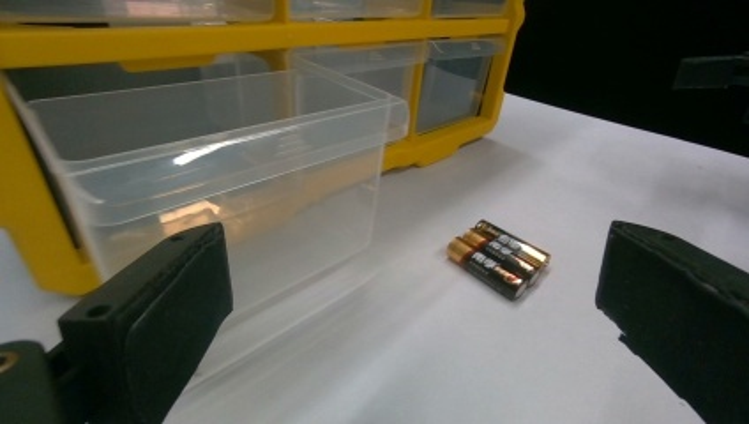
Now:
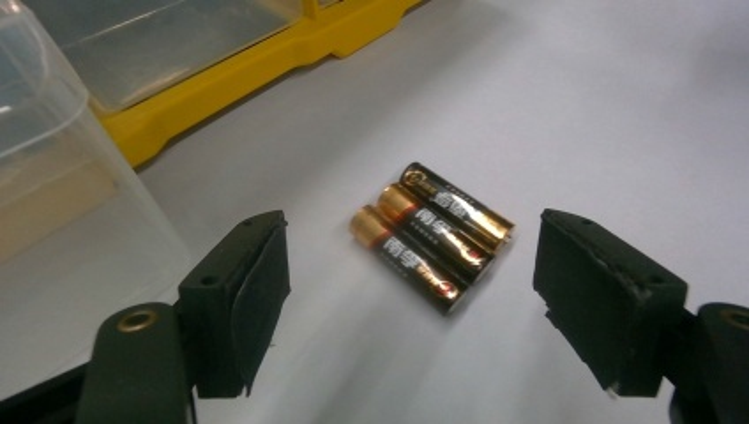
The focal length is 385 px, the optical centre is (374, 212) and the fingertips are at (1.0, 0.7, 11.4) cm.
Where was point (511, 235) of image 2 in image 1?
[548, 261]
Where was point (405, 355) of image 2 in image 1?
[489, 318]
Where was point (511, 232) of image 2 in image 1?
[548, 259]
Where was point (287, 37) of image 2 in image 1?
[394, 149]
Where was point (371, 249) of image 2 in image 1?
[461, 263]
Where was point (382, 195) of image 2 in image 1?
[465, 233]
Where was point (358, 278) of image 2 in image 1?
[452, 278]
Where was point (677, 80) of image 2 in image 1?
[645, 199]
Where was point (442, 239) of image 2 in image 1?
[507, 256]
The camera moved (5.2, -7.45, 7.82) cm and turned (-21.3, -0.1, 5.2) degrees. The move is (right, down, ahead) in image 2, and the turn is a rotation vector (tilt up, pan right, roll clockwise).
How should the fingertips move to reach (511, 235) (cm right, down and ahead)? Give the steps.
Same point in image 1: (548, 261)
Lens distortion: small
Corrected for the turn = (548, 261) rotated by (21.3, 0.1, -5.2) degrees = (551, 99)
Parallax in y = 99 - 235 = -136 px
Pixels from centre = 99 - 212 = -113 px
Depth = (focal length * move down - pixels from centre * move ahead) / parallax = (385 * (-7.45) - (-113) * 7.82) / (-136) = (-2868.25 - (-883.66)) / (-136) = -1984.59 / (-136) = 14.6 cm
Right of the camera = (x - centre x) * depth / focal length = (511 - 374) * 14.6 / 385 = 5.2 cm
Down from the camera = (y - centre y) * depth / focal length = (235 - 212) * 14.6 / 385 = 0.9 cm
From the fingertips = (right, down, depth) - fingertips = (5.2, 0.9, 14.6) - (1.0, 0.7, 11.4) = (4.2, 0.2, 3.2) cm
Between the fingers? no
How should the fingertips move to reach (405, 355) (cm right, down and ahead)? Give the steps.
Same point in image 1: (489, 318)
Lens distortion: small
Corrected for the turn = (489, 318) rotated by (21.3, 0.1, -5.2) degrees = (489, 162)
Parallax in y = 162 - 355 = -193 px
Pixels from centre = 162 - 212 = -50 px
Depth = (focal length * move down - pixels from centre * move ahead) / parallax = (385 * (-7.45) - (-50) * 7.82) / (-193) = (-2868.25 - (-391)) / (-193) = -2477.25 / (-193) = 12.8 cm
Right of the camera = (x - centre x) * depth / focal length = (405 - 374) * 12.8 / 385 = 1.0 cm
Down from the camera = (y - centre y) * depth / focal length = (355 - 212) * 12.8 / 385 = 4.8 cm
From the fingertips = (right, down, depth) - fingertips = (1.0, 4.8, 12.8) - (1.0, 0.7, 11.4) = (0.0, 4.1, 1.4) cm
Between the fingers? no
